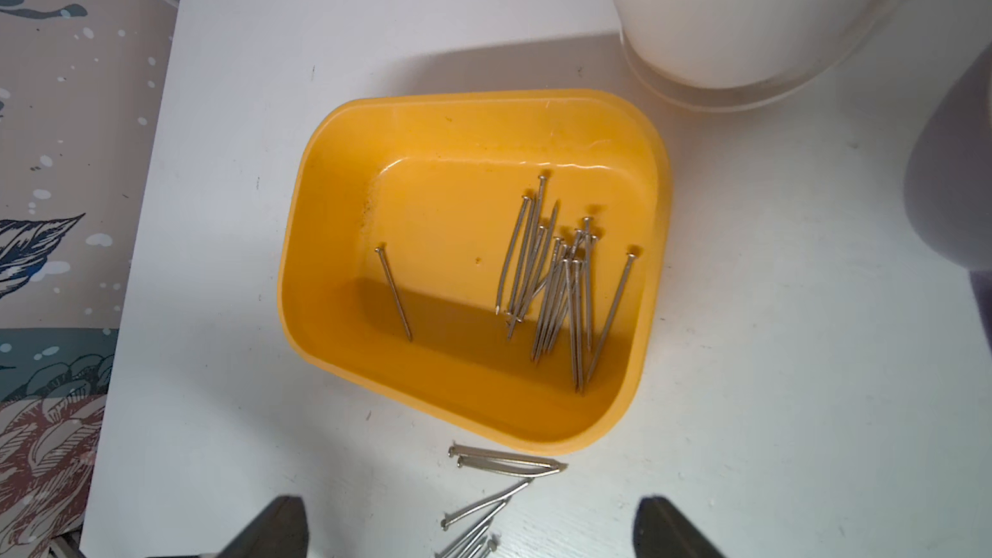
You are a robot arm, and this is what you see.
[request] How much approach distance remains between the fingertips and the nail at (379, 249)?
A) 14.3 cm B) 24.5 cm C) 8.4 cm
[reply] B)
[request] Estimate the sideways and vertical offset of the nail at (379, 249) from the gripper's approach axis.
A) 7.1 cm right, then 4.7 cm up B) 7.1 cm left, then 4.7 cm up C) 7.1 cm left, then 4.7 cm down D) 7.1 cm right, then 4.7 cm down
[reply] C)
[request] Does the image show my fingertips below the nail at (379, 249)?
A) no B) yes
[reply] B)
